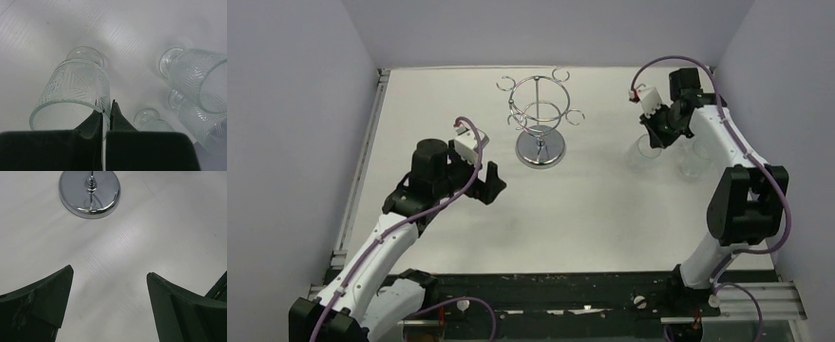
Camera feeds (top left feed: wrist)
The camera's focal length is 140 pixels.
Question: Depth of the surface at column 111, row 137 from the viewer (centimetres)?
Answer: Somewhere near 3.3 cm.

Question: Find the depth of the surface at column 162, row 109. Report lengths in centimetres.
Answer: Estimated at 28.7 cm.

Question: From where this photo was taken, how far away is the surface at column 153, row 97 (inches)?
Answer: The depth is 10.7 in.

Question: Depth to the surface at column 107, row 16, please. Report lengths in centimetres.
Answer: Depth: 20.8 cm.

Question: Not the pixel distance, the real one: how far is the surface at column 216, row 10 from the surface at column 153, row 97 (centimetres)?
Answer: It's about 17.7 cm.

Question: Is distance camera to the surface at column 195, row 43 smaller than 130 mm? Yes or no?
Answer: No.

